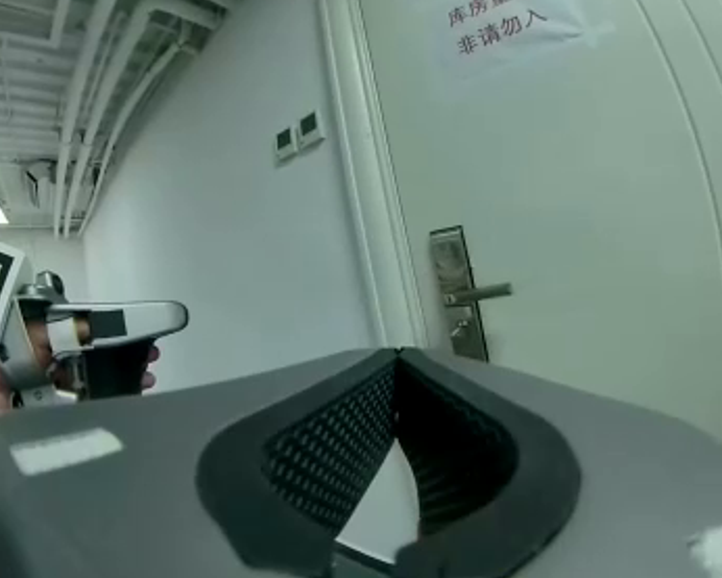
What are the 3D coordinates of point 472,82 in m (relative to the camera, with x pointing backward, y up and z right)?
(-0.474, 0.376, 0.206)

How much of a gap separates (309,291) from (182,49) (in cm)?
127.9

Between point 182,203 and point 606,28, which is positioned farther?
point 182,203

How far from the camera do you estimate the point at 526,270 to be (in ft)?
1.678

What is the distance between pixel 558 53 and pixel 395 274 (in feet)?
1.771

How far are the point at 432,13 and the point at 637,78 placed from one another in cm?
42.6

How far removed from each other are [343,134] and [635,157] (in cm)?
59.5

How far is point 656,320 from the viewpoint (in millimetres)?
389

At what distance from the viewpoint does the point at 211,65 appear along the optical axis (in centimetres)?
108.6

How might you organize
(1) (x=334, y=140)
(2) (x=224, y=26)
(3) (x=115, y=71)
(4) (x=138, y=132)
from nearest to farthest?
(1) (x=334, y=140), (2) (x=224, y=26), (3) (x=115, y=71), (4) (x=138, y=132)

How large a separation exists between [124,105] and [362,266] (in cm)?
210.5

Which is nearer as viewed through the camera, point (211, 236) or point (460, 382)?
point (460, 382)

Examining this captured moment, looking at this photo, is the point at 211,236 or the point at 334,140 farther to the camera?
the point at 211,236

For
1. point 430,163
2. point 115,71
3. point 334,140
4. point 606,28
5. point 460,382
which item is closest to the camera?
point 460,382

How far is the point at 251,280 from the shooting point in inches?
43.34

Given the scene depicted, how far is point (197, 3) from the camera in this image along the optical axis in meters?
0.917

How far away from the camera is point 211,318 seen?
1400mm

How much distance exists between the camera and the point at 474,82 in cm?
47.2

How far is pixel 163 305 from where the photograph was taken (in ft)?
0.752

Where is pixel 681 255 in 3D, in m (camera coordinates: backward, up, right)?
(-0.340, 0.016, 0.475)

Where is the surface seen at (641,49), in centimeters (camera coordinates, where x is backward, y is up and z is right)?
(-27.6, 34.0, 43.5)

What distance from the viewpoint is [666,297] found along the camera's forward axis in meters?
0.370

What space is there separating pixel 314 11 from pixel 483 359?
998 mm
